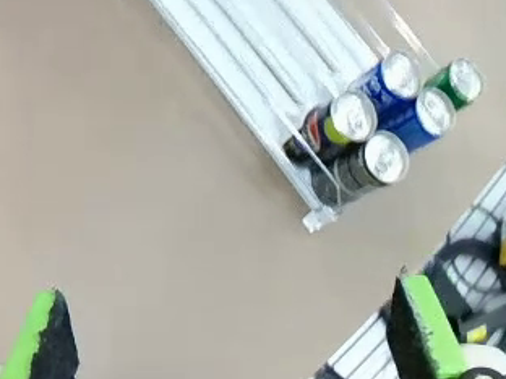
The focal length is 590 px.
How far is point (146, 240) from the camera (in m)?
0.59
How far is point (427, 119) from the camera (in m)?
0.56
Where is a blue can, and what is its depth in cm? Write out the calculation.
Pixel: (424, 117)
Edges: (407, 102), (434, 139)
Apparent size = sqrt((434 - 407)^2 + (139 - 102)^2) = 46 px
Physical size ≈ 4.6 cm
Depth = focal length * physical size / apparent size = 590 * 4.6 / 46 = 59.0 cm
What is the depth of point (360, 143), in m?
0.56
